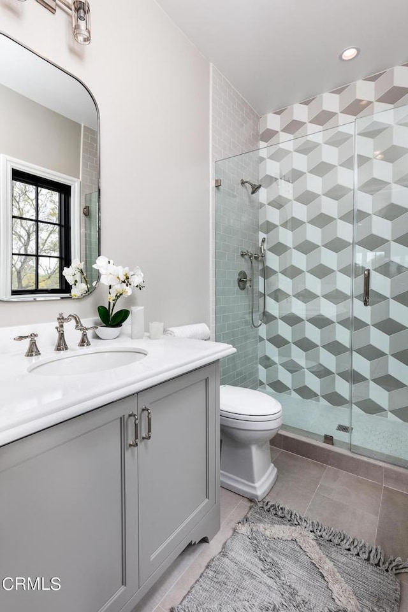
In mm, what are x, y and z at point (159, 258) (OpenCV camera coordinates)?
(-257, -277, 1801)

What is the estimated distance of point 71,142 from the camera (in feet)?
4.32

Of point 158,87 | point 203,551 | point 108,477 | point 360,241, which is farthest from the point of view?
point 360,241

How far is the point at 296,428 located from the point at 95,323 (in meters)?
1.57

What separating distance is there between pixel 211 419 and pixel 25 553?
0.74 m

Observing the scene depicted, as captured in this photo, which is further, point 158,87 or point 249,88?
point 249,88

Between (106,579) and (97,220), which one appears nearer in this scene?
(106,579)

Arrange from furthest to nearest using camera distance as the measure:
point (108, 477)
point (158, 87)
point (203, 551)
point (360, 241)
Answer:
point (360, 241) > point (158, 87) > point (203, 551) > point (108, 477)

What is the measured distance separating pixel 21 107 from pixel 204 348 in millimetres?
1136

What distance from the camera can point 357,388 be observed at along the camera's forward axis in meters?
2.31

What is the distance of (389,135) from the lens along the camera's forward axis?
2096 mm

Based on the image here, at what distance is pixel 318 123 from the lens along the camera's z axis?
260 centimetres

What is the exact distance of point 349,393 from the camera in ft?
7.40

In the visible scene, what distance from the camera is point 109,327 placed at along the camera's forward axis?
141 cm

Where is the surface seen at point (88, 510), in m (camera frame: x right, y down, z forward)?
(-0.30, 0.54, 0.81)

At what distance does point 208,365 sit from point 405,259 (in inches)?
66.8

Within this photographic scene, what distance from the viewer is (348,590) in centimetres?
114

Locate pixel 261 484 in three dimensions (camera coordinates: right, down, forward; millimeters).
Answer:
(305, 959, 1664)

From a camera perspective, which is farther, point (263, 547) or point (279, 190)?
point (279, 190)

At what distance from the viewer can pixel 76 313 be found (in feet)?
4.49

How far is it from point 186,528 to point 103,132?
1720 mm

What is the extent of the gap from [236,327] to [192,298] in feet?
1.82

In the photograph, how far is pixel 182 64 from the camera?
1928mm
